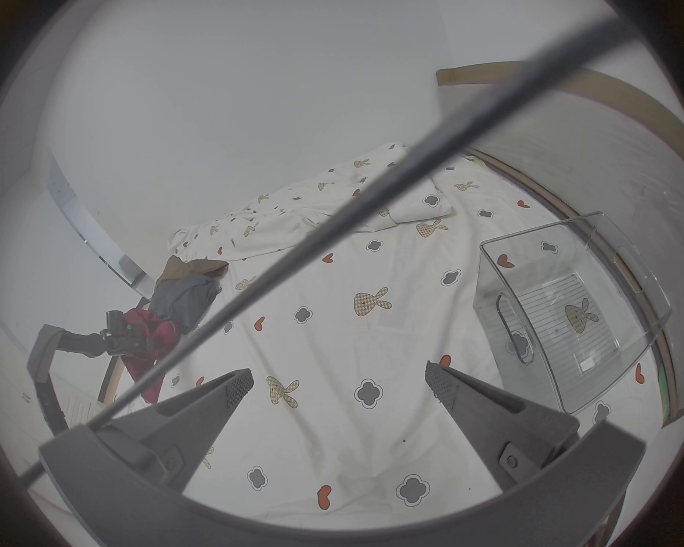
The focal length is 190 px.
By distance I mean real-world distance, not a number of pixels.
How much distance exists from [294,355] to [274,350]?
0.195 feet

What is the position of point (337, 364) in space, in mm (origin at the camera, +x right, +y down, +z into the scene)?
(-9, 171, 339)

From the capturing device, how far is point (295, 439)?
0.849 ft

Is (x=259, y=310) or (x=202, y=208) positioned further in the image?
(x=202, y=208)

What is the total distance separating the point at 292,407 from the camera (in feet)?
0.995

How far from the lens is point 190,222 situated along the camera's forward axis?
3.774 ft

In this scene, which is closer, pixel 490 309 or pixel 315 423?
pixel 490 309

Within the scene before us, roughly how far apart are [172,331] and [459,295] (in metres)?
0.896

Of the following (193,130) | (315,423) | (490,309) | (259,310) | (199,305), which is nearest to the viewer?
(490,309)

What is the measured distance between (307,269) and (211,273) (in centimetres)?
49.2

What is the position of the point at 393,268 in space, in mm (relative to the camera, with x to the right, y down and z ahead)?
(123, -12, 448)

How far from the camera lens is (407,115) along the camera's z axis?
81.8 cm

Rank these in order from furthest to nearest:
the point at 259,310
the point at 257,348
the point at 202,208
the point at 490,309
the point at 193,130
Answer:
the point at 202,208 > the point at 193,130 > the point at 259,310 > the point at 257,348 > the point at 490,309

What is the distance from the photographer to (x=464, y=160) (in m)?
0.699

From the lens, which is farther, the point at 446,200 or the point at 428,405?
the point at 446,200

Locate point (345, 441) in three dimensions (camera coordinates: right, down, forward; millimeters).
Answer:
(6, 265, 239)

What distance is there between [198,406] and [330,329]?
357 mm

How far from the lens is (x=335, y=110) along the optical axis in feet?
2.598

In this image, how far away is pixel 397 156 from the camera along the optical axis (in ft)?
2.418

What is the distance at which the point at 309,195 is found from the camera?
83.5cm

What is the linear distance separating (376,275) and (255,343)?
0.345m

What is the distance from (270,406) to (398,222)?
556 mm

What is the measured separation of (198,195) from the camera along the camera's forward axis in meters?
1.028
